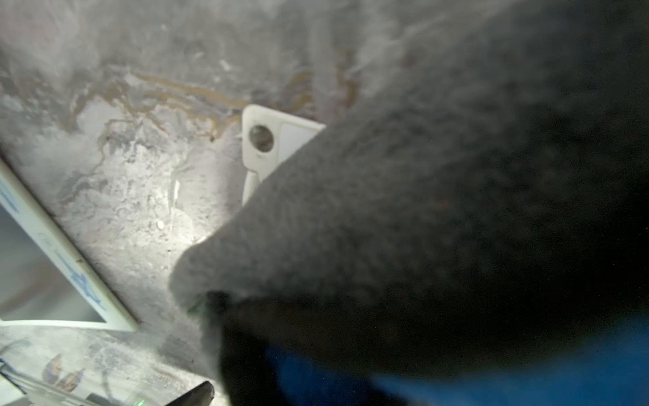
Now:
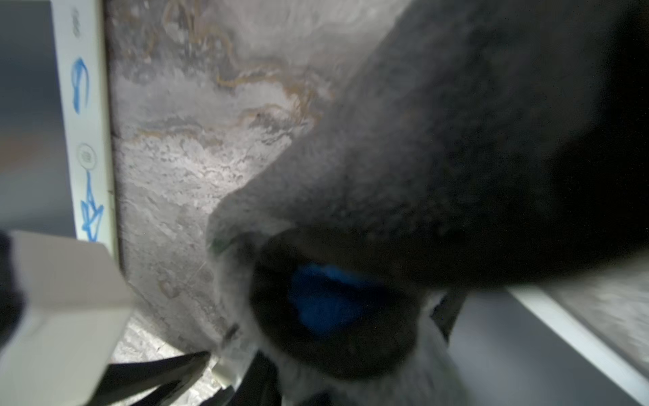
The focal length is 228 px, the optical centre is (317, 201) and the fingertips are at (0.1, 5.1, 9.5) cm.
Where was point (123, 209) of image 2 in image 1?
[98, 269]
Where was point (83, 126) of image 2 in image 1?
[28, 220]
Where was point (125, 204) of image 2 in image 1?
[97, 265]
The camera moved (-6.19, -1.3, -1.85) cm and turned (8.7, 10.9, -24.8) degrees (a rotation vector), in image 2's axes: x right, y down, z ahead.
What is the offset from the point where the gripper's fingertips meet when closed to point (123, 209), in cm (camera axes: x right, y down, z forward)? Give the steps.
Same point in image 1: (98, 269)
Lens distortion: small
Without the rotation = (98, 269) rotated by (-8.7, -10.9, 24.8) degrees = (-35, 189)
Shift in x = -35 - 123 = -158 px
Pixels from centre = -35 - 317 = -352 px
Depth = (focal length * move right - pixels from centre * move ahead) / shift = (228 * (-6.19) - (-352) * (-1.85)) / (-158) = (-1411.32 - 651.2) / (-158) = -2062.52 / (-158) = 13.1 cm
Right of the camera = (x - centre x) * depth / focal length = (123 - 317) * 13.1 / 228 = -11.1 cm
Down from the camera = (y - centre y) * depth / focal length = (209 - 201) * 13.1 / 228 = 0.5 cm
Offset = (right, down, depth) - fingertips = (-11.1, 0.5, 13.1) - (0.1, 5.1, 9.5) = (-11.2, -4.6, 3.6) cm
Between the fingers? no
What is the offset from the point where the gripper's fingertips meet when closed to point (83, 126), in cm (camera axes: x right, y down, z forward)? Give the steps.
Same point in image 1: (28, 220)
Lens distortion: small
Without the rotation = (28, 220) rotated by (-8.7, -10.9, 24.8) degrees = (-93, 92)
Shift in x = -93 - 83 = -176 px
Pixels from centre = -93 - 317 = -410 px
Depth = (focal length * move right - pixels from centre * move ahead) / shift = (228 * (-6.19) - (-410) * (-1.85)) / (-176) = (-1411.32 - 758.5) / (-176) = -2169.82 / (-176) = 12.3 cm
Right of the camera: about -12.7 cm
Down from the camera: about -3.8 cm
Offset = (right, down, depth) - fingertips = (-12.7, -3.8, 12.3) - (0.1, 5.1, 9.5) = (-12.8, -8.9, 2.8) cm
Between the fingers? no
